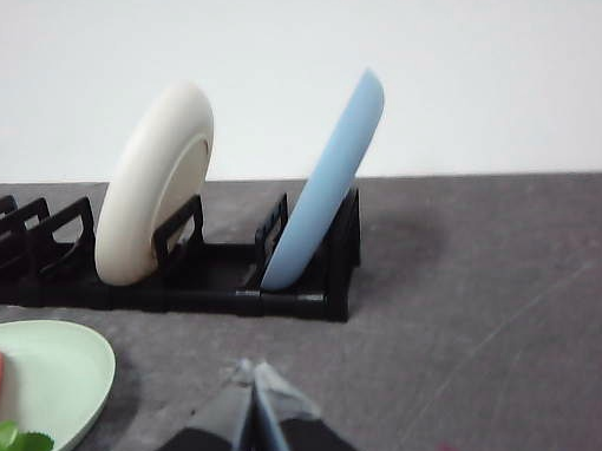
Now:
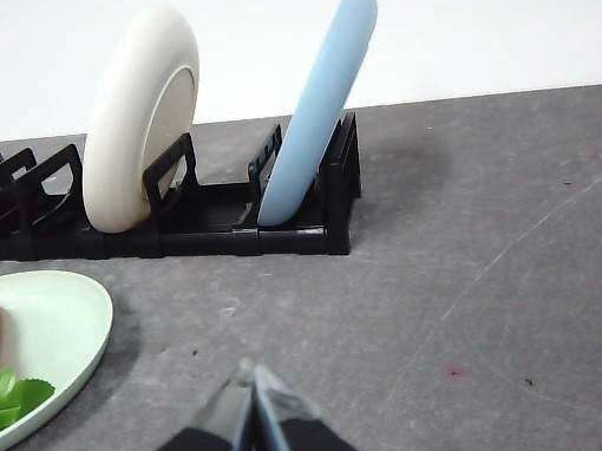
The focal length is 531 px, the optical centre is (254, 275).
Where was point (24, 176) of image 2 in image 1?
[36, 227]
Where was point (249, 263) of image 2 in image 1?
[250, 325]
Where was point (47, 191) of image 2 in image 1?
[56, 239]
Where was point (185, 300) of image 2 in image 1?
[186, 358]
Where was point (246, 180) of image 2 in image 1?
[250, 242]
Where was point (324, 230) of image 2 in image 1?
[324, 297]
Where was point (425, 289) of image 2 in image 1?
[420, 363]
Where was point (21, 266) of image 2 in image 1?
[26, 312]
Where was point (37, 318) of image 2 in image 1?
[38, 367]
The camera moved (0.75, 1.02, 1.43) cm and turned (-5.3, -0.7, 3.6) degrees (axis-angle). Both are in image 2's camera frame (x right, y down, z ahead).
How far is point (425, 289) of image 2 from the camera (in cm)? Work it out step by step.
In image 1: (420, 363)
Lens distortion: small
With the camera's turn undone = (420, 363) rotated by (5.3, 0.7, -3.6) degrees = (429, 303)
Shift in y = 303 - 289 = 14 px
Pixels from centre = 303 - 275 = 28 px
Depth = (focal length * move down - pixels from centre * move ahead) / shift = (531 * 1.02 - 28 * 1.43) / 14 = (541.62 - 40.04) / 14 = 501.58 / 14 = 35.8 cm
